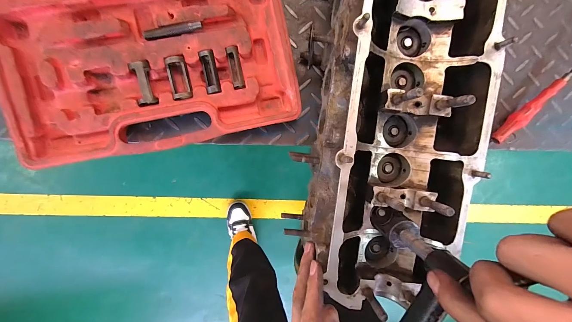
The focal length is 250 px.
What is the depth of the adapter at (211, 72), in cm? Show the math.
Opposite edges: (205, 50), (214, 93)
True span across the line of sight ≈ 5.6 cm
Span in the image = √((214 - 205)² + (93 - 50)²) = 44 px
Distance from the camera = focal length · true span / span in the image = 250 · 5.6 / 44 = 31.8 cm
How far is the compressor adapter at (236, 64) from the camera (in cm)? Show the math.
Opposite edges: (231, 45), (239, 89)
True span across the line of sight ≈ 5.6 cm
Span in the image = √((239 - 231)² + (89 - 45)²) = 45 px
Distance from the camera = focal length · true span / span in the image = 250 · 5.6 / 45 = 31.1 cm
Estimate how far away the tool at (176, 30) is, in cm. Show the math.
Opposite edges: (143, 36), (202, 25)
True span across the line of sight ≈ 7.2 cm
Span in the image = √((202 - 143)² + (36 - 25)²) = 60 px
Distance from the camera = focal length · true span / span in the image = 250 · 7.2 / 60 = 30.0 cm
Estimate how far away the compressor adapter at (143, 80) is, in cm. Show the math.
Opposite edges: (137, 61), (148, 105)
True span across the line of sight ≈ 5.5 cm
Span in the image = √((148 - 137)² + (105 - 61)²) = 45 px
Distance from the camera = focal length · true span / span in the image = 250 · 5.5 / 45 = 30.6 cm
